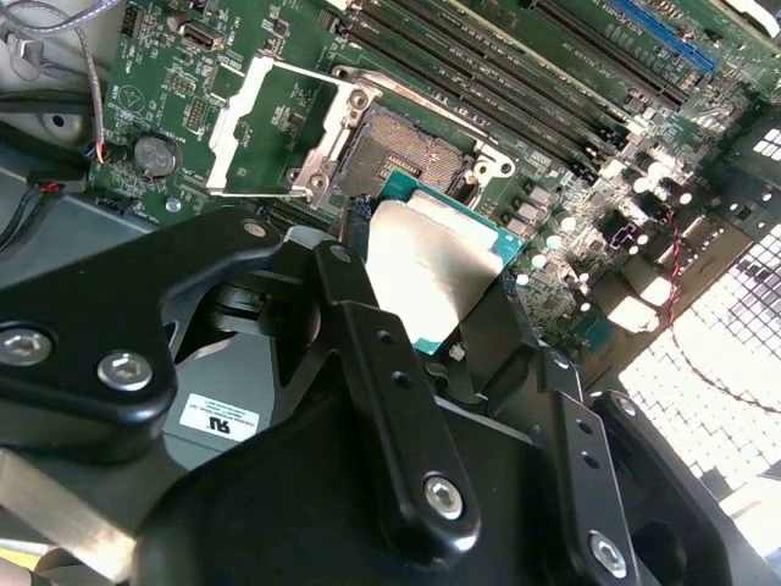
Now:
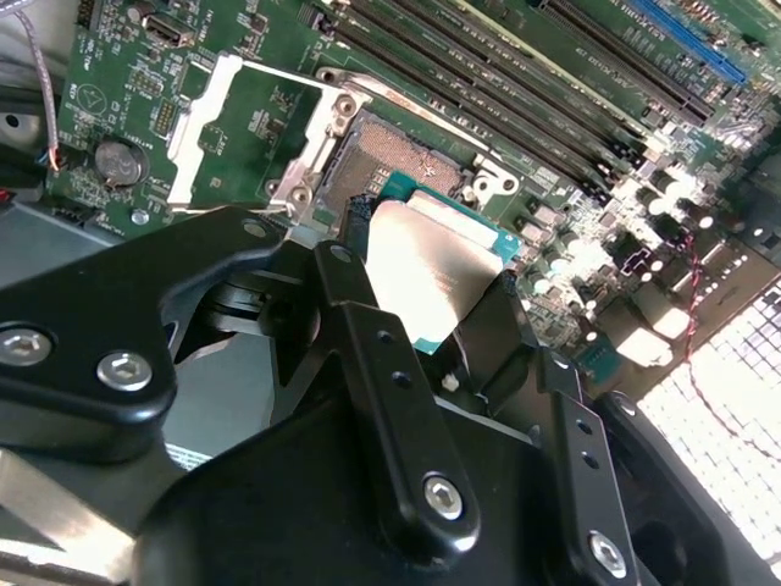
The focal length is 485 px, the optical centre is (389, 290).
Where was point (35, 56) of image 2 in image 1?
[87, 62]
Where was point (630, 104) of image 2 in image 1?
[613, 92]
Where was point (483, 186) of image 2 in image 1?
[483, 169]
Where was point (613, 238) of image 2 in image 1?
[602, 215]
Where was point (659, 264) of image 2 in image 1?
[645, 238]
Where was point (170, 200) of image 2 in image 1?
[209, 185]
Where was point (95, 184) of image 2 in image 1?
[133, 176]
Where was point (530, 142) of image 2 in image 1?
[524, 129]
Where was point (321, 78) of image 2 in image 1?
[337, 75]
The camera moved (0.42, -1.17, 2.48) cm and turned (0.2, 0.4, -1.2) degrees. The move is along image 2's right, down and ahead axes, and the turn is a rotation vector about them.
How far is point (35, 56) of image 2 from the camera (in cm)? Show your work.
In image 1: (87, 62)
Lens distortion: small
With the camera's turn undone = (87, 62) rotated by (-0.2, -0.4, 1.2) degrees = (88, 57)
Disparity in x = 88 − 35 = 53 px
Pixels from centre = 88 − 389 = -301 px
Depth = (focal length × move right − pixels from centre × move ahead) / disparity = (485 × 0.42 − (-301) × 2.48) / 53 = (203.7 − (-746.48)) / 53 = 950.18 / 53 = 17.9 cm
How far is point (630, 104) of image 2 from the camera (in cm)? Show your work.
In image 1: (613, 92)
Lens distortion: small
With the camera's turn undone = (613, 92) rotated by (-0.2, -0.4, 1.2) degrees = (613, 99)
Disparity in x = 613 − 630 = -17 px
Pixels from centre = 613 − 389 = 224 px
Depth = (focal length × move right − pixels from centre × move ahead) / disparity = (485 × 0.42 − 224 × 2.48) / (-17) = (203.7 − 555.52) / (-17) = -351.82 / (-17) = 20.7 cm
